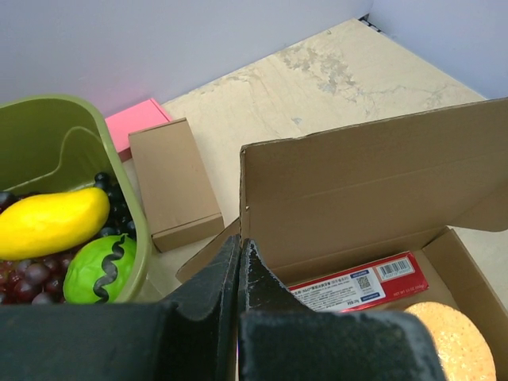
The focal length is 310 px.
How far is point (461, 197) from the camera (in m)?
0.271
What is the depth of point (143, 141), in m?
0.451
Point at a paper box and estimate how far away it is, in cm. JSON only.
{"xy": [182, 212], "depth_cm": 39.2}
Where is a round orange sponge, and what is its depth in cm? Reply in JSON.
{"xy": [464, 353], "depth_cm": 31.3}
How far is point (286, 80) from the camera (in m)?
0.607
